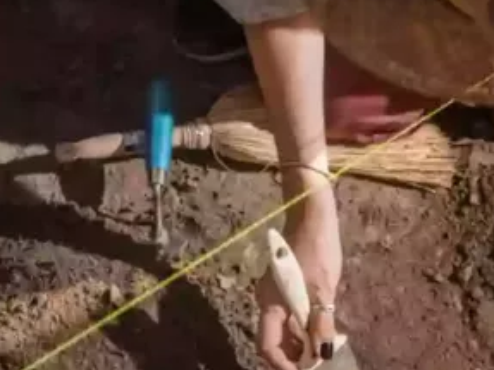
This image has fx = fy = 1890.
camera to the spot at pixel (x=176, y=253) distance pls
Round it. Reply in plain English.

The camera is separated from the spot at pixel (x=176, y=253) by 1.79 meters.

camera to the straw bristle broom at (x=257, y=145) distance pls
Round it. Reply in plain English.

The camera is separated from the straw bristle broom at (x=257, y=145) by 1.83 meters.

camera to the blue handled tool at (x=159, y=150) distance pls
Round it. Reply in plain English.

The camera is separated from the blue handled tool at (x=159, y=150) by 1.78 meters.

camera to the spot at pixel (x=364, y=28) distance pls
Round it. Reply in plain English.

The camera is separated from the spot at pixel (x=364, y=28) by 1.40 meters.

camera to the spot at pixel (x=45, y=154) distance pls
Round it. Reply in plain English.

The camera is separated from the spot at pixel (x=45, y=154) by 1.84 meters.

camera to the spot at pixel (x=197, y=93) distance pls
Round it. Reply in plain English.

The camera is separated from the spot at pixel (x=197, y=93) by 1.90 meters.

